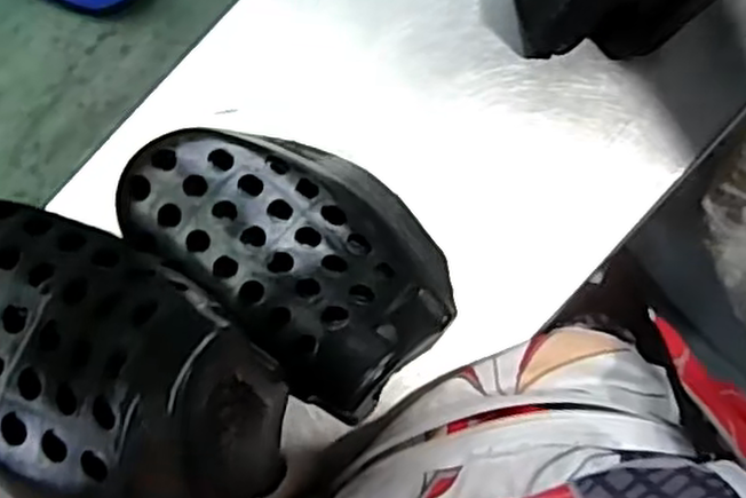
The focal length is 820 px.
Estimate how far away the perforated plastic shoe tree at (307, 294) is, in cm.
30.5
